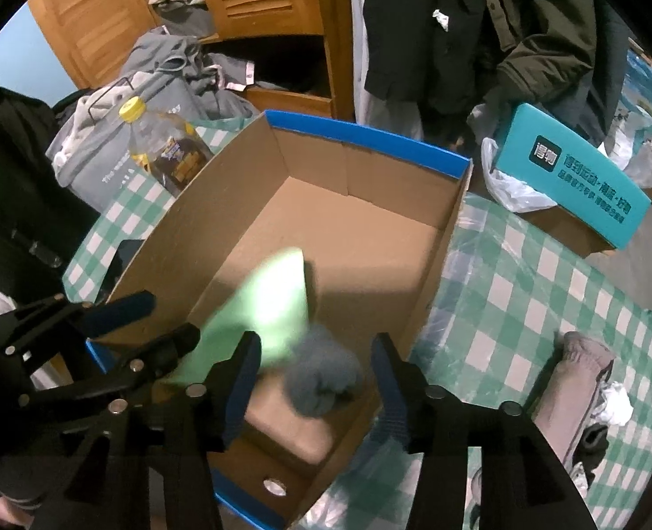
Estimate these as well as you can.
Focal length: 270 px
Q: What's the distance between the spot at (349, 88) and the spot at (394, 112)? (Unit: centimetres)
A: ~15 centimetres
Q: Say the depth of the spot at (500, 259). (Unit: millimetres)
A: ~264 millimetres
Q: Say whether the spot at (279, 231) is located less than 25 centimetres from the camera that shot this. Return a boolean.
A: false
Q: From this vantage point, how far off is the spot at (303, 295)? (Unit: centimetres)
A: ~26 centimetres
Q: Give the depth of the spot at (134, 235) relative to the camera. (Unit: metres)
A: ~0.37 metres
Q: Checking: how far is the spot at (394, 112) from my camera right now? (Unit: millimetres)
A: ~628 millimetres
